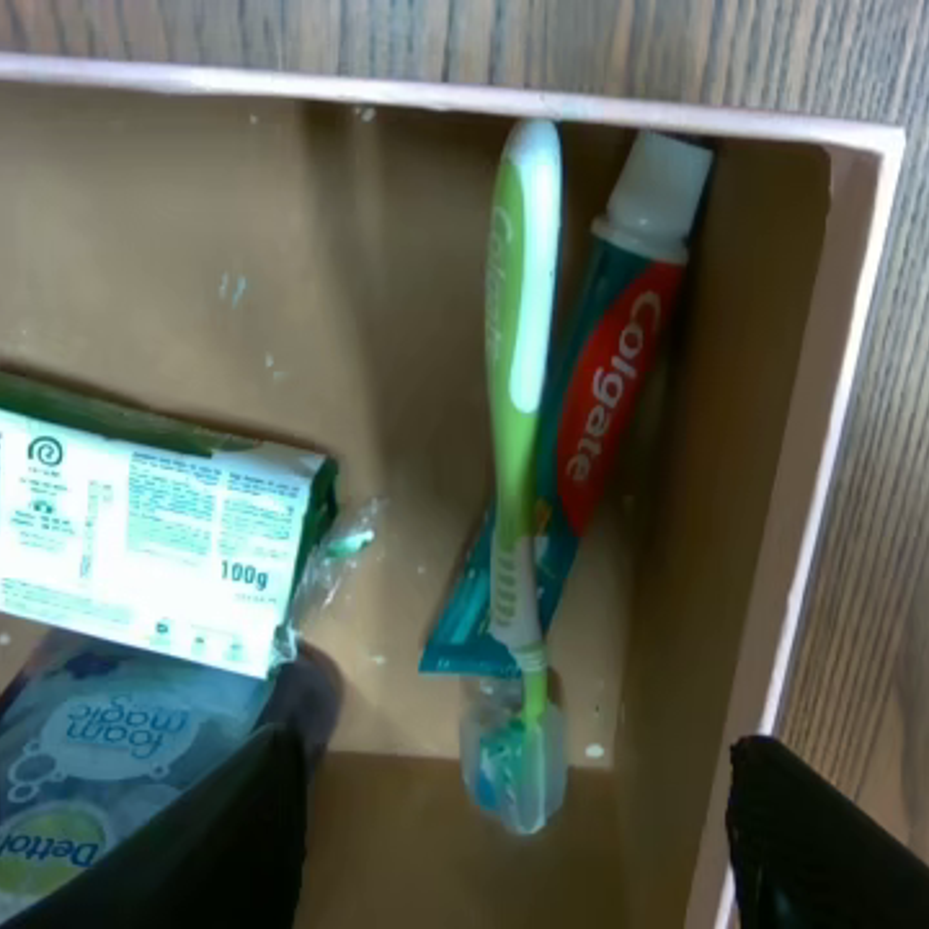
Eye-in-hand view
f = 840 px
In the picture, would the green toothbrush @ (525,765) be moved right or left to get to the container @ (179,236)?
left
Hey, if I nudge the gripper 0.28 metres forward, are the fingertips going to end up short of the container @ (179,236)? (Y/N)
N
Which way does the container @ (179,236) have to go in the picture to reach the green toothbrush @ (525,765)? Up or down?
down
